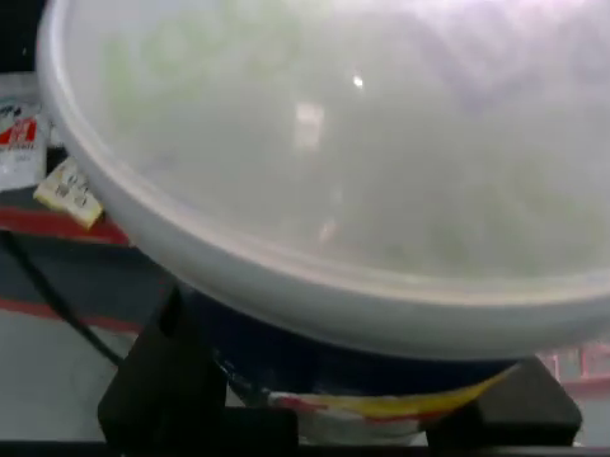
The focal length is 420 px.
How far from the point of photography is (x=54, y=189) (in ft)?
2.013

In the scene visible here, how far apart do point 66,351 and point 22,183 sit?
54.3 cm

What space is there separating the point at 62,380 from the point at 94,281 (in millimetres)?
250

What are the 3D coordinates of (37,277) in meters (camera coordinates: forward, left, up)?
(0.988, 0.663, -0.121)

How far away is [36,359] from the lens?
39.08 inches

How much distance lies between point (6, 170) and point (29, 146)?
0.172 ft

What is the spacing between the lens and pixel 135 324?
0.925 metres

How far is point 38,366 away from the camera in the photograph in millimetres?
985

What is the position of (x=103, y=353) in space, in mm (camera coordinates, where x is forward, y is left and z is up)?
(984, 492, -306)

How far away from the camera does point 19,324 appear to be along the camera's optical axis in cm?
103.2

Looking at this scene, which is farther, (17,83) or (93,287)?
(93,287)

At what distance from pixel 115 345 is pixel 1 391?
0.299 metres

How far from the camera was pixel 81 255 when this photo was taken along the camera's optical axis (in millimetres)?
1015

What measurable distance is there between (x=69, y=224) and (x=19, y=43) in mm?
362

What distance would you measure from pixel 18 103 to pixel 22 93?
20 mm

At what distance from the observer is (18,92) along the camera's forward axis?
0.686m

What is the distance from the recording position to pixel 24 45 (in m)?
0.700

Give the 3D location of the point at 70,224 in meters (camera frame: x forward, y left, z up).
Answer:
(0.609, 0.356, 0.007)

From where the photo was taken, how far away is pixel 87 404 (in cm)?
93.8
